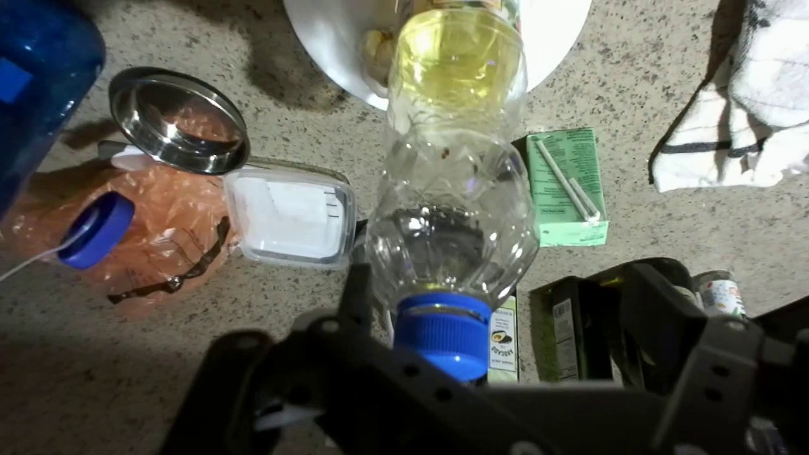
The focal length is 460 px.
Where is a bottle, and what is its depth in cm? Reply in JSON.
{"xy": [450, 237], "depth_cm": 19.9}
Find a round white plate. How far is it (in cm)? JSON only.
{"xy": [332, 23], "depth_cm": 36.3}
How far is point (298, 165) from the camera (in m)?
0.534
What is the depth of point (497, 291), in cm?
20.3
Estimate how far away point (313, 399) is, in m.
0.116
